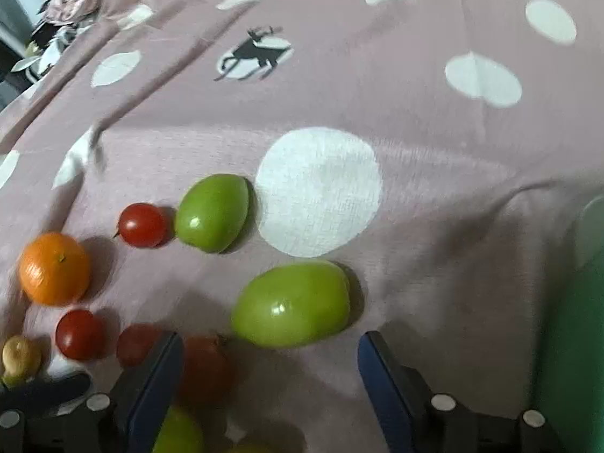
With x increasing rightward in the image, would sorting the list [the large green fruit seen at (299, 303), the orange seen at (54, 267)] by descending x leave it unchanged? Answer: yes
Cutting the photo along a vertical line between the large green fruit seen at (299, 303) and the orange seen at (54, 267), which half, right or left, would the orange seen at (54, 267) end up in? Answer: left
